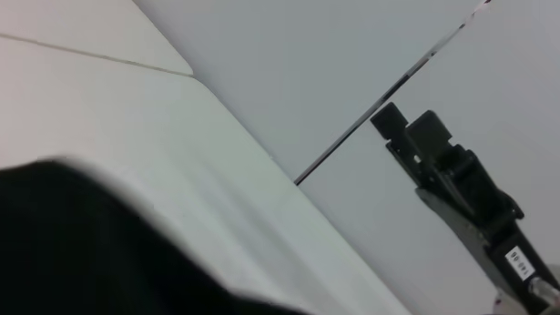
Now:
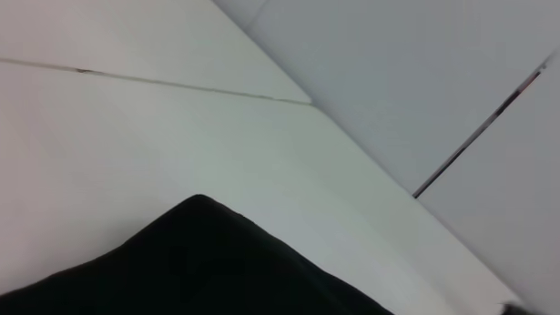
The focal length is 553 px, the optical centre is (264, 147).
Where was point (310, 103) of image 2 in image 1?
[191, 74]
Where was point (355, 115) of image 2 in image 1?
[240, 91]
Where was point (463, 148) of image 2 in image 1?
[348, 134]
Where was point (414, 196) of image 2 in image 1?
[296, 183]
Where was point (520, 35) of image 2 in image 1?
[412, 17]
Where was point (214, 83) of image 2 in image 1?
[63, 39]
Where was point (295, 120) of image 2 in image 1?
[167, 92]
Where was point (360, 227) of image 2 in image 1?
[225, 217]
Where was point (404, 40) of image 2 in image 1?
[295, 13]
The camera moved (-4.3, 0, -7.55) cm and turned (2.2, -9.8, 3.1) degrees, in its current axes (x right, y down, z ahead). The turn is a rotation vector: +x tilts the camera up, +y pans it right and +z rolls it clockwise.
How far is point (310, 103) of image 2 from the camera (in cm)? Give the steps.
In image 1: (191, 74)
Lens distortion: small
Without the rotation = (191, 74) rotated by (-2.2, 9.8, -3.1) degrees = (283, 98)
Disparity in x = 283 − 310 = -27 px
Pixels from centre = 283 − 264 = 19 px
Depth = (focal length × move right − pixels from centre × move ahead) ÷ disparity = (553 × (-4.3) − 19 × (-7.55)) ÷ (-27) = (-2377.9 − (-143.45)) ÷ (-27) = -2234.45 ÷ (-27) = 82.8 cm
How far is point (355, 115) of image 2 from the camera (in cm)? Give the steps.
In image 1: (240, 91)
Lens distortion: small
Without the rotation = (240, 91) rotated by (-2.2, 9.8, -3.1) degrees = (332, 111)
Disparity in x = 332 − 355 = -23 px
Pixels from centre = 332 − 264 = 68 px
Depth = (focal length × move right − pixels from centre × move ahead) ÷ disparity = (553 × (-4.3) − 68 × (-7.55)) ÷ (-23) = (-2377.9 − (-513.4)) ÷ (-23) = -1864.5 ÷ (-23) = 81.1 cm
